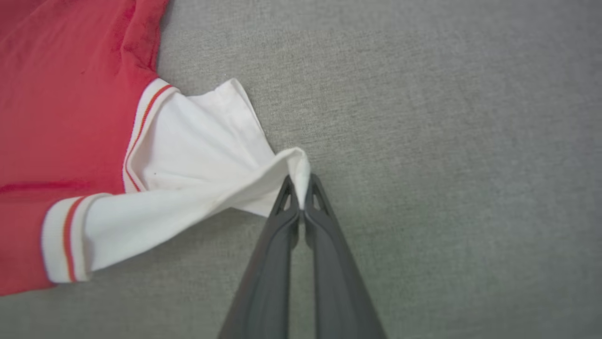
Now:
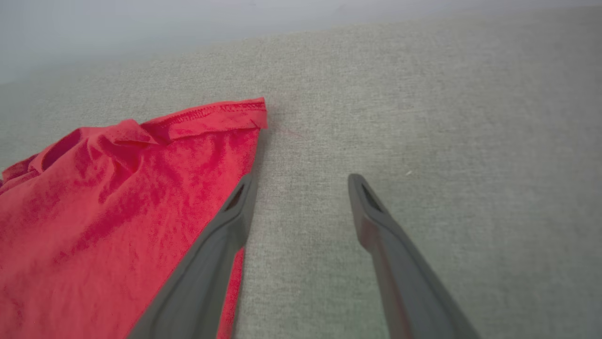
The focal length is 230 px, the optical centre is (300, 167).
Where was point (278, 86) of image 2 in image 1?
out of view
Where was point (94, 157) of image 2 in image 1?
out of view
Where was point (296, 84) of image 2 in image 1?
out of view
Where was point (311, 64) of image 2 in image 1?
out of view
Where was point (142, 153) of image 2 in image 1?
out of view
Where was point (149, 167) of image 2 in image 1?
out of view
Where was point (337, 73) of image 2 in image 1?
out of view
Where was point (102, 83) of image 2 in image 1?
out of view
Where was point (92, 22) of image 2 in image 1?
out of view
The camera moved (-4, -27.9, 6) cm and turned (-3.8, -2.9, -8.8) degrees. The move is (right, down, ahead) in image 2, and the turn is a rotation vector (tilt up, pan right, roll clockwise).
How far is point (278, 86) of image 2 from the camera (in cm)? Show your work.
Same point in image 1: out of view, so can't triangulate
Depth ≈ 19.2 cm
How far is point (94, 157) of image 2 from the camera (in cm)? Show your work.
Same point in image 1: out of view, so can't triangulate
Depth ≈ 16.7 cm
